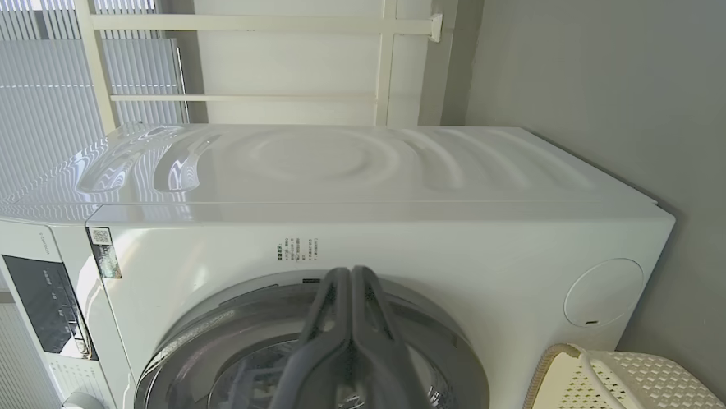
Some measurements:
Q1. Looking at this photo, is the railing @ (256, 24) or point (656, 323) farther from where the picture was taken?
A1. railing @ (256, 24)

